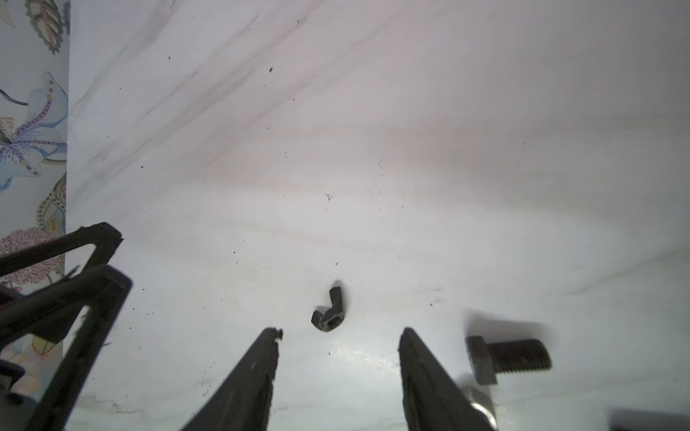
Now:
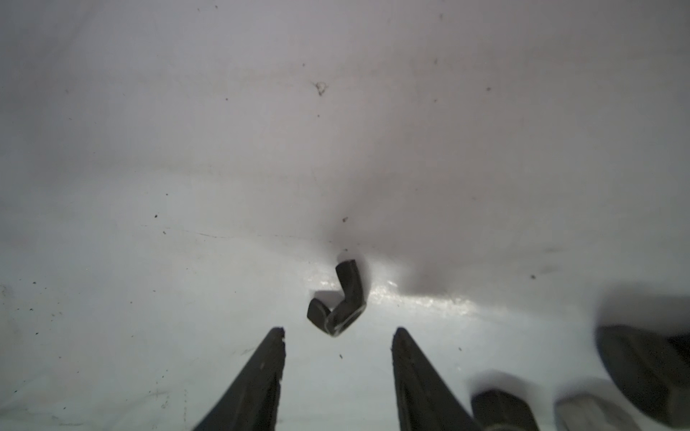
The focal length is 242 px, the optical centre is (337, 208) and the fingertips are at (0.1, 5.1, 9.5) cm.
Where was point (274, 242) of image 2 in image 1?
[298, 273]
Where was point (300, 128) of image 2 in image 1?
[318, 214]
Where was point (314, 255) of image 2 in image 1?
[319, 283]
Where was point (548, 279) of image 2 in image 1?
[439, 306]
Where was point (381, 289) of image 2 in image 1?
[353, 306]
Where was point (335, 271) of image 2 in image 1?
[328, 293]
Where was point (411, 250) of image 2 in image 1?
[369, 283]
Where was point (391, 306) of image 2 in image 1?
[358, 317]
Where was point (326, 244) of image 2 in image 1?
[325, 277]
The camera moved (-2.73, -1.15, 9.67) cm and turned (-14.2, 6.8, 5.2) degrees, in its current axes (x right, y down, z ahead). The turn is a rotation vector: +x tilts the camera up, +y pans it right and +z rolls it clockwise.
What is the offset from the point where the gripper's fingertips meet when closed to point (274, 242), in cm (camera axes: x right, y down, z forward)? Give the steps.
Match in image 1: (298, 273)
Lens distortion: small, but non-square pixels can throw off triangulation
Depth ~ 12.3 cm
Right of the camera = (x - centre x) * depth / focal length = (274 - 337) * 12.3 / 242 = -3.2 cm
Down from the camera = (y - centre y) * depth / focal length = (242 - 208) * 12.3 / 242 = 1.7 cm
From the fingertips = (right, down, depth) - fingertips = (-3.2, 1.7, 12.3) - (0.1, 5.1, 9.5) = (-3.3, -3.4, 2.8) cm
If I closed now, would that point be between the fingertips? no
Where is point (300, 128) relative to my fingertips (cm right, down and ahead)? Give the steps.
Match in image 1: (318, 214)
Lens distortion: small, but non-square pixels can throw off triangulation
Depth ~ 10.4 cm
Right of the camera ~ -1.6 cm
Down from the camera ~ -3.2 cm
From the fingertips = (right, down, depth) - fingertips = (-1.6, -3.2, 10.4) - (0.1, 5.1, 9.5) = (-1.7, -8.3, 0.9) cm
If I closed now, would that point be between the fingertips? no
